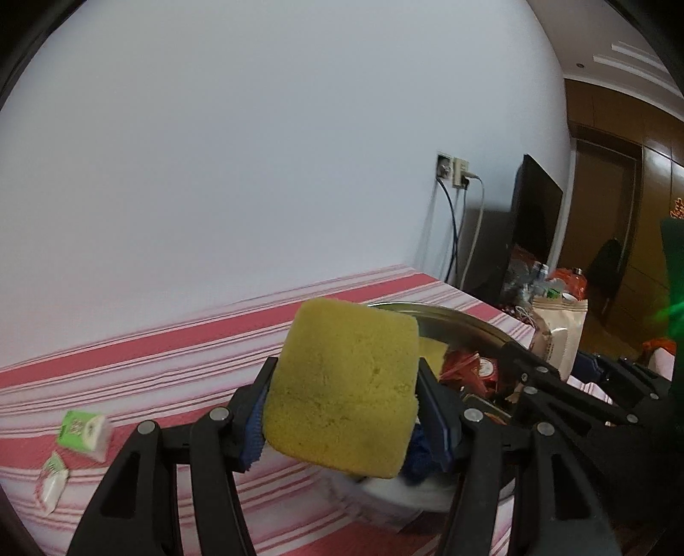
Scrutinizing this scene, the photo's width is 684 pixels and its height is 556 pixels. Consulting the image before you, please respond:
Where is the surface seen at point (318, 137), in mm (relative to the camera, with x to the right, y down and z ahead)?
(-46, -272, 409)

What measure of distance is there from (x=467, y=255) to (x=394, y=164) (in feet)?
1.708

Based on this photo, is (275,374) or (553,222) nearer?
(275,374)

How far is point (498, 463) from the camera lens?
0.160 feet

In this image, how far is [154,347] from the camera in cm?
29.9

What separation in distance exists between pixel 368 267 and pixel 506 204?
2.850 feet

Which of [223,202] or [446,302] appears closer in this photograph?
[223,202]

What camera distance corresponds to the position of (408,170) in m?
0.568

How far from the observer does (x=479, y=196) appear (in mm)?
814

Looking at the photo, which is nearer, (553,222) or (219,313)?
(219,313)

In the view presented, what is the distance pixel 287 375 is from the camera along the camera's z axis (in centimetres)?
8.9

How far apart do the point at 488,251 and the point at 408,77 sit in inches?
32.11

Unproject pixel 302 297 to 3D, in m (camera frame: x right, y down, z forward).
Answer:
(-0.076, 0.011, 0.471)

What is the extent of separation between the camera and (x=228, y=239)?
15.30 inches

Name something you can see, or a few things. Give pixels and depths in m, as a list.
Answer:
- red-and-white striped tablecloth (171,355): 0.291 m
- yellow sponge (342,385): 0.087 m

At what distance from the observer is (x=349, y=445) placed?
0.076 metres

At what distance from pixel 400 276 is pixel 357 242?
0.128m

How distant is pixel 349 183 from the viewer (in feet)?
1.602
